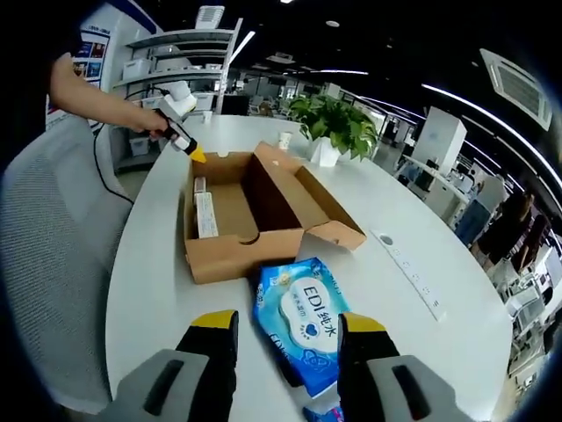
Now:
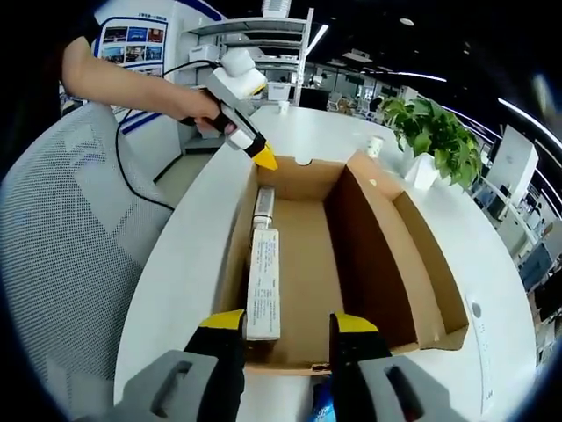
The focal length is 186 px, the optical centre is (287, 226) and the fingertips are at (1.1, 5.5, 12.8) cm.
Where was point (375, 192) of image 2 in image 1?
[277, 169]
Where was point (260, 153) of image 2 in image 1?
[194, 152]
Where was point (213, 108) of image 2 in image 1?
[164, 123]
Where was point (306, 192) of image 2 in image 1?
[226, 176]
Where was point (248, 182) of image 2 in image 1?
[188, 172]
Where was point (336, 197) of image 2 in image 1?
[249, 177]
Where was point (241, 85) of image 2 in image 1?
[182, 106]
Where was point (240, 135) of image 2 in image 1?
[181, 140]
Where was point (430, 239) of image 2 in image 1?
[324, 192]
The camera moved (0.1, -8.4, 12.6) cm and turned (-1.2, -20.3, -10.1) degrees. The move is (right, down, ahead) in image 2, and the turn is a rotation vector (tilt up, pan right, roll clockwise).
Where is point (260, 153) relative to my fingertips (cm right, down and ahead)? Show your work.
In image 1: (194, 152)
Lens distortion: too large to triangulate
Depth ~ 26.6 cm
Right of the camera ~ -4.1 cm
Down from the camera ~ -11.2 cm
From the fingertips = (right, down, depth) - fingertips = (-4.1, -11.2, 26.6) - (1.1, 5.5, 12.8) = (-5.2, -16.7, 13.8) cm
Would closing now pinch that exact spot? no
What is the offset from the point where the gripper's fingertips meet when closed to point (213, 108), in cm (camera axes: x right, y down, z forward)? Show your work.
In image 1: (164, 123)
Lens distortion: too large to triangulate
Depth ~ 20.2 cm
Right of the camera ~ -10.0 cm
Down from the camera ~ -16.1 cm
From the fingertips = (right, down, depth) - fingertips = (-10.0, -16.1, 20.2) - (1.1, 5.5, 12.8) = (-11.1, -21.6, 7.4) cm
Would closing now pinch that exact spot? no
